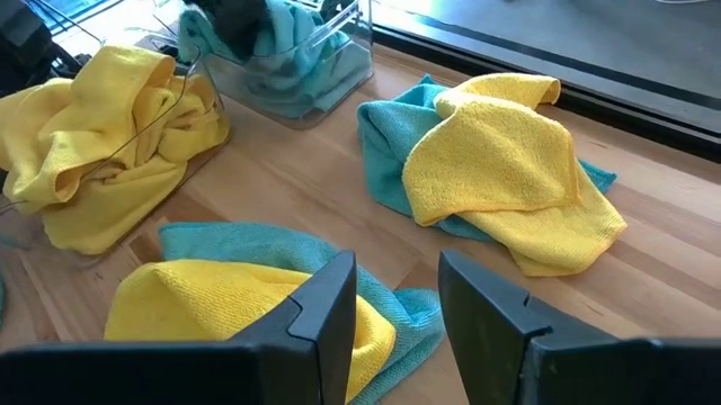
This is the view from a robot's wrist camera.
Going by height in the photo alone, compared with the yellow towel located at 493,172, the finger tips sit lower.
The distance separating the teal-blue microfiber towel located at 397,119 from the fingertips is 0.249 m.
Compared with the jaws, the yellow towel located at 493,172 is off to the right.
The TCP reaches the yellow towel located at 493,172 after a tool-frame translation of 0.092 m right, 0.026 m down and 0.191 m forward.
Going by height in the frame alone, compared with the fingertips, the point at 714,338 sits lower.
